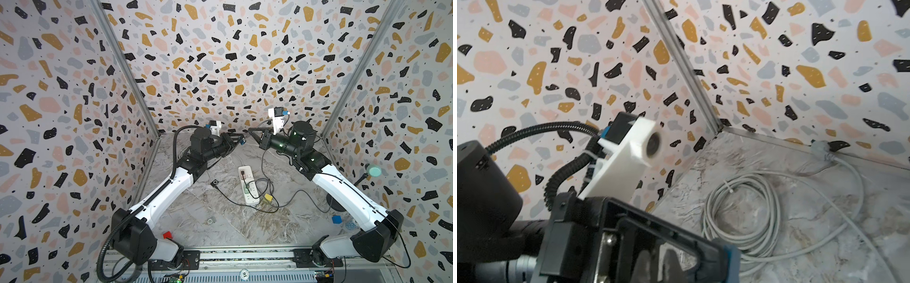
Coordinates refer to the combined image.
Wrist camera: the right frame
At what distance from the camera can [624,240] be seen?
16.2 cm

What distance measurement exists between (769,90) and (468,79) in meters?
0.69

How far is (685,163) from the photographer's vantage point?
0.90m

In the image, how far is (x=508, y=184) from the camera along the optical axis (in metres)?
0.18

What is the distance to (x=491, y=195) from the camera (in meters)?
0.17

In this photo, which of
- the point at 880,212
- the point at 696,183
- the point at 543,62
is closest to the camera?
the point at 880,212

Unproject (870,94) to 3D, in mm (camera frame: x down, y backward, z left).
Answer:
(-82, -499, -330)

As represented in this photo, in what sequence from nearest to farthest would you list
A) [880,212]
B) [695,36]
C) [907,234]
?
[907,234] < [880,212] < [695,36]

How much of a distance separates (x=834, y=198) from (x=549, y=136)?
25.48 inches

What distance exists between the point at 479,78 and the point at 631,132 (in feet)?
1.77

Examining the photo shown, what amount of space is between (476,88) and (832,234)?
0.76 metres

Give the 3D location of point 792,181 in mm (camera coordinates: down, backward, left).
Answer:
(79, -624, -238)

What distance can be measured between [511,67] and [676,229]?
23.68 inches

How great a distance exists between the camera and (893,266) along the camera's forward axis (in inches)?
17.54

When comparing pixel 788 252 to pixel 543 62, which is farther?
pixel 543 62

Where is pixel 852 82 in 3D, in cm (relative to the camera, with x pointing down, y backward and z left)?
(-10.3, -50.4, -30.3)

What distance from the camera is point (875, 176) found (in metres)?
0.55

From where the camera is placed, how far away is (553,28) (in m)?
0.59

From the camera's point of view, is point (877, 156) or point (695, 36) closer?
point (877, 156)

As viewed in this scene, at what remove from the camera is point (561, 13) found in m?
0.59

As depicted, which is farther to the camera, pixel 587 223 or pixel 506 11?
pixel 506 11

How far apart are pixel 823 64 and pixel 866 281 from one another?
1.111 ft

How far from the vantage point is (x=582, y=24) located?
62.6 centimetres
